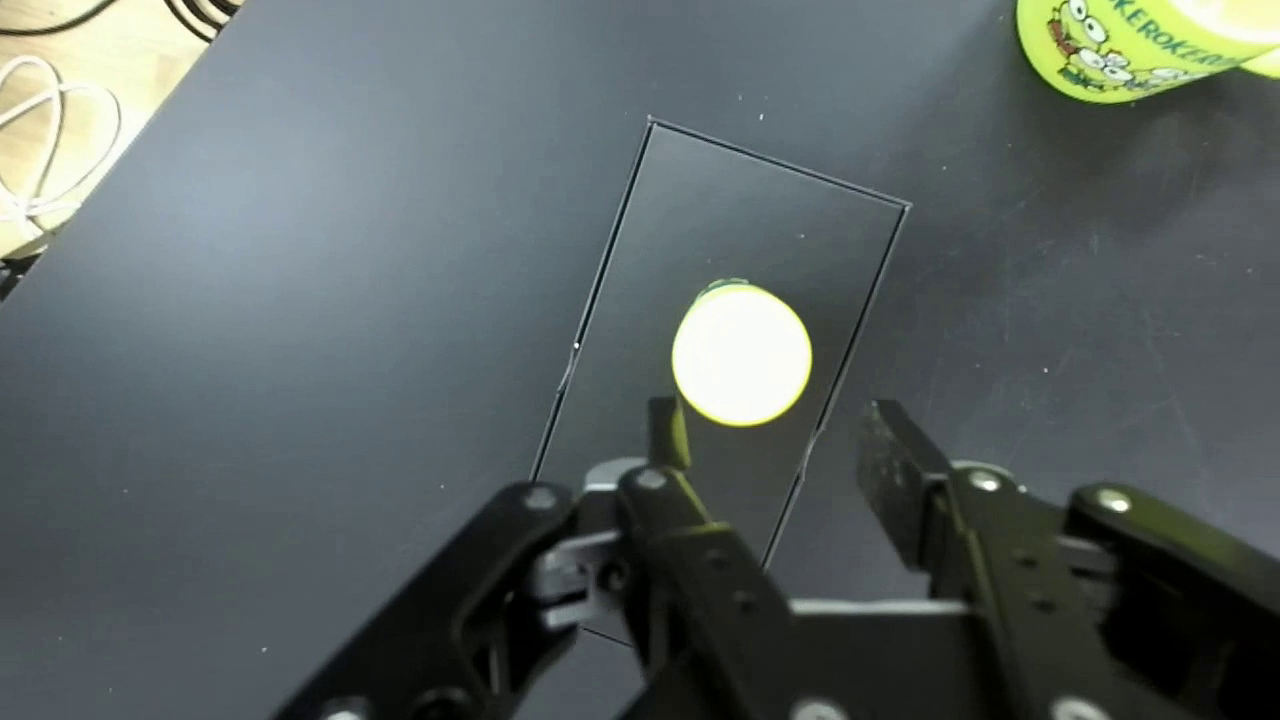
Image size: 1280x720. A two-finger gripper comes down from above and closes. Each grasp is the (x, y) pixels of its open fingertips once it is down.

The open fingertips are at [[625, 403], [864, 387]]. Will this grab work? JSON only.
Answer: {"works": true}

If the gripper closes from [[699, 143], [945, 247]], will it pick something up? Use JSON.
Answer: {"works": false, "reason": "misses"}

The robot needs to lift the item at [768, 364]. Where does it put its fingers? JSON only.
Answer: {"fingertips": [[643, 364], [833, 323]]}

